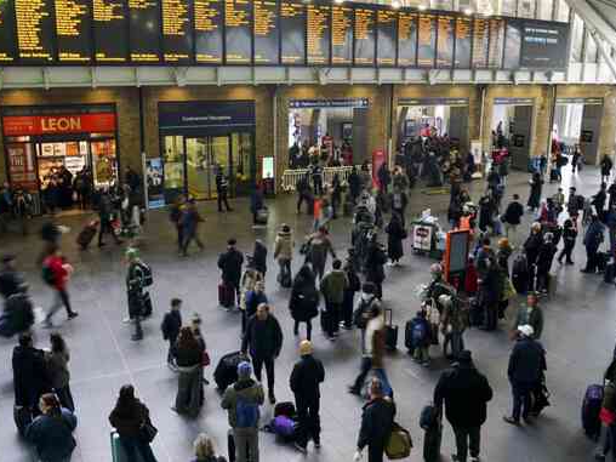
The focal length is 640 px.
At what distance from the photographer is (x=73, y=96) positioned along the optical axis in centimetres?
1942

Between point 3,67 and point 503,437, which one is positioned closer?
point 503,437

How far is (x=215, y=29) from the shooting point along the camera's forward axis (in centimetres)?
1925

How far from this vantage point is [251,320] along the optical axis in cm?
832

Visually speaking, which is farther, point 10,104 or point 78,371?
point 10,104

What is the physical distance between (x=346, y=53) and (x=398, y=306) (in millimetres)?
12253

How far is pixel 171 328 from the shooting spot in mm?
9061

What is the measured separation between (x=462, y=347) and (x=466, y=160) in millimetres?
19127

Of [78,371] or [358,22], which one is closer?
[78,371]

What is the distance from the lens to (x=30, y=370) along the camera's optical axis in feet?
24.4

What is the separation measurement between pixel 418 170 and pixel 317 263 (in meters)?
16.5

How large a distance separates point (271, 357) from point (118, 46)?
12775 mm

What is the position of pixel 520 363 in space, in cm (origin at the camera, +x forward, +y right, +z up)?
(780, 261, -162)

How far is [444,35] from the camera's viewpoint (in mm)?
24223

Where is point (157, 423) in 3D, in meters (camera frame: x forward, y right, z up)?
(8.11, -1.92, -2.46)

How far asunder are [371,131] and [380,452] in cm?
2040

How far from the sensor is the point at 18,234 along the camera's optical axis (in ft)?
57.8

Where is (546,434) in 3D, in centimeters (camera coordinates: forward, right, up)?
(804, 301, -258)

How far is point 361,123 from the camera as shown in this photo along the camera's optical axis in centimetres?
2653

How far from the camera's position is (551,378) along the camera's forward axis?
376 inches

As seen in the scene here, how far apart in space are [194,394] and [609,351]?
687 cm

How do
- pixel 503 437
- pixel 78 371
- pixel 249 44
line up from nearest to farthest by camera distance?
pixel 503 437, pixel 78 371, pixel 249 44

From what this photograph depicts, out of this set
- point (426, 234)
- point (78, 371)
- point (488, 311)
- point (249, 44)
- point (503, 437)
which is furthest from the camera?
point (249, 44)
